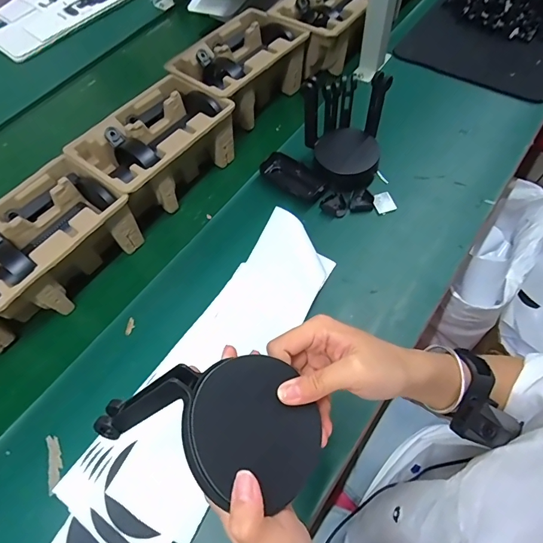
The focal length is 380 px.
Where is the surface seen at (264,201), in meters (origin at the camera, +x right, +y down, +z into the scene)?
(-0.011, -0.108, 0.590)

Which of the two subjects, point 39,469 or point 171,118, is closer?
point 39,469

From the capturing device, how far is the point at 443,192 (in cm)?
59.5

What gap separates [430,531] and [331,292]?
28.3 cm

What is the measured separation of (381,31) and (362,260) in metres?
0.442

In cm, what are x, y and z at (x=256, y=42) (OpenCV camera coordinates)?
(-2.7, -42.6, 71.3)

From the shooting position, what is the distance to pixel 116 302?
60.1cm

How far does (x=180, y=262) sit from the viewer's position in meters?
0.561

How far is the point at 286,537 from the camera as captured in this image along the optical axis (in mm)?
230

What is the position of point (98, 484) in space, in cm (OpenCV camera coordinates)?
(-18.8, 23.1, 41.7)

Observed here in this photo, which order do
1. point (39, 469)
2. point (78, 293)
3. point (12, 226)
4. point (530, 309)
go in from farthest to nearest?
point (530, 309), point (78, 293), point (12, 226), point (39, 469)

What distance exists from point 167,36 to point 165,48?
0.036m

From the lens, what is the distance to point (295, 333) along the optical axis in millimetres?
284

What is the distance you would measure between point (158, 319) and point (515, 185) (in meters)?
0.808

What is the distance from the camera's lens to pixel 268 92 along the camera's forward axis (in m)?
0.718

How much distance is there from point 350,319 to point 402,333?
6.9cm

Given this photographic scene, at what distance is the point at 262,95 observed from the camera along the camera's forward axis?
0.703m

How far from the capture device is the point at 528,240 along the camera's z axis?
78.8 centimetres

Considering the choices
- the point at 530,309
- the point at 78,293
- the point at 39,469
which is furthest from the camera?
the point at 530,309

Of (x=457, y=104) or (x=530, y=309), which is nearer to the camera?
(x=457, y=104)

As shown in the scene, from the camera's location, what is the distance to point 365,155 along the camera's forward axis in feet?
1.983

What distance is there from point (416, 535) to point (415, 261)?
1.084 ft

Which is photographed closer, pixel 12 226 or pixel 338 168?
pixel 12 226
